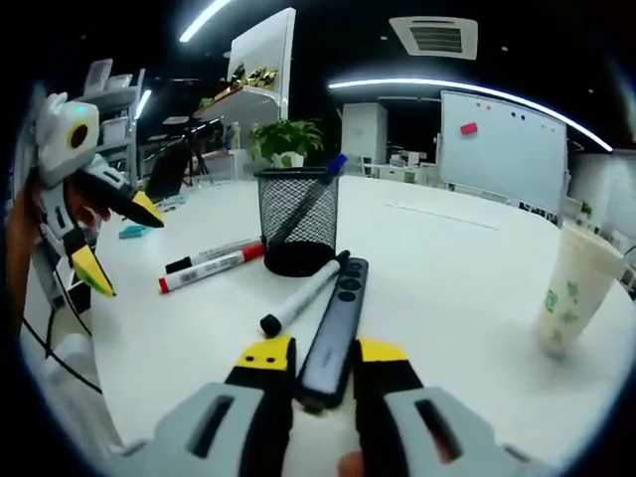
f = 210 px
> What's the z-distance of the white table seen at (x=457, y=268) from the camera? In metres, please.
Depth: 0.213 m.
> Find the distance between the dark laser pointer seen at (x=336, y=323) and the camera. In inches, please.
That's 5.0 in.
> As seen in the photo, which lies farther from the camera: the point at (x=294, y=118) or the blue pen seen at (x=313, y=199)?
Probably the point at (x=294, y=118).
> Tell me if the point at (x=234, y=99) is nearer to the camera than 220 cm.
yes
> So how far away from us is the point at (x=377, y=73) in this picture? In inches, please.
Its depth is about 113.4 in.
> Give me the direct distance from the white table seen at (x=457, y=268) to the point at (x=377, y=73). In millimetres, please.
4160 mm
